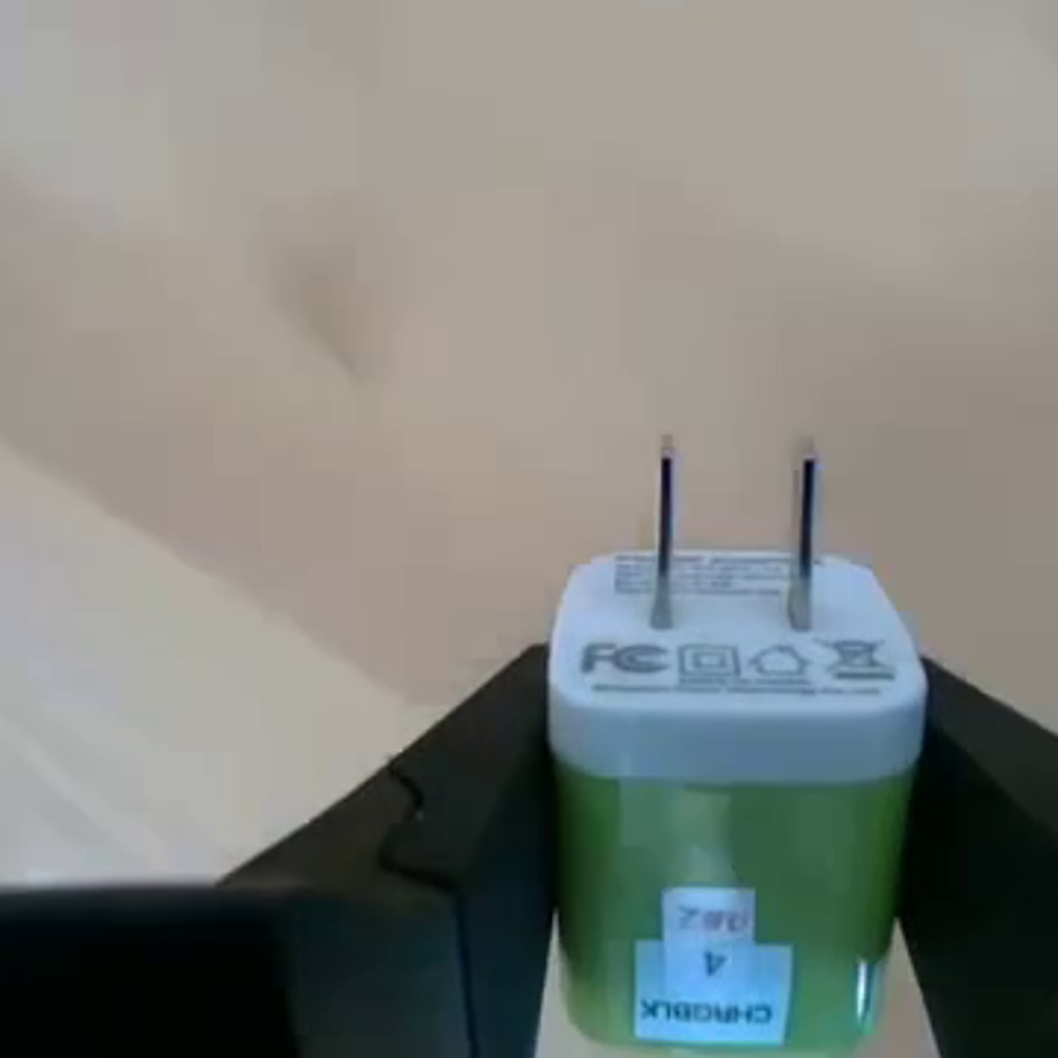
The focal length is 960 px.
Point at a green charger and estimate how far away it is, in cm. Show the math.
Position in the image: (733, 771)
Edge pixels: (553, 752), (918, 752)
Apparent size = 918 - 553 = 365 px
Physical size ≈ 3.0 cm
Distance = focal length · physical size / apparent size = 960 · 3.0 / 365 = 7.9 cm
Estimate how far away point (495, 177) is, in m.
0.152
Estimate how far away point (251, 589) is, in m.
0.169
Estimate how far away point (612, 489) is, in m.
0.152
